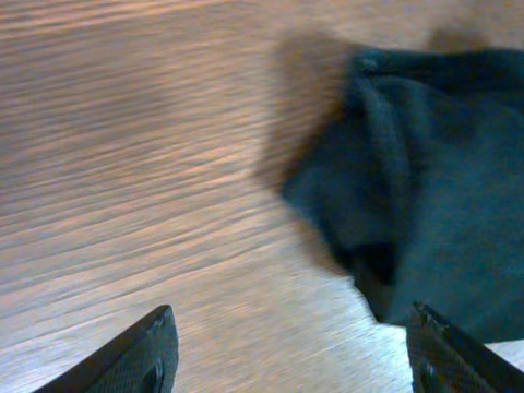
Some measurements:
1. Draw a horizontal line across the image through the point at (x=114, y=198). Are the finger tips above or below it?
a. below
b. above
a
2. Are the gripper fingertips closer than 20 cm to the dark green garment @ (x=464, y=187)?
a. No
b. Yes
b
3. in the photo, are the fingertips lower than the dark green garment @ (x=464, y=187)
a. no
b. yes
b
